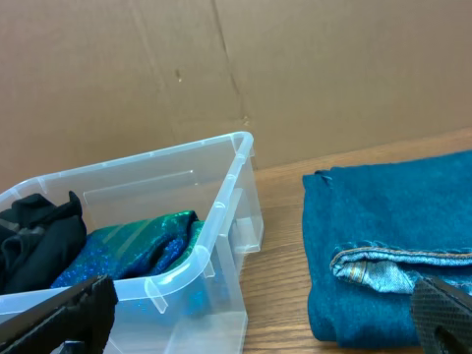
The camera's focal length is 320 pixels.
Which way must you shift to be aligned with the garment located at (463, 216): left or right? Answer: right
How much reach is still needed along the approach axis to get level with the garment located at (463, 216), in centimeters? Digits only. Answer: 18.7
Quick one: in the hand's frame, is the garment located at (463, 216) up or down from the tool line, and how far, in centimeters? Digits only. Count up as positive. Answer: -8.9
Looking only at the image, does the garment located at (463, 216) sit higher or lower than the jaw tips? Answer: higher
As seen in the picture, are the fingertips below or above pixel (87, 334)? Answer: above
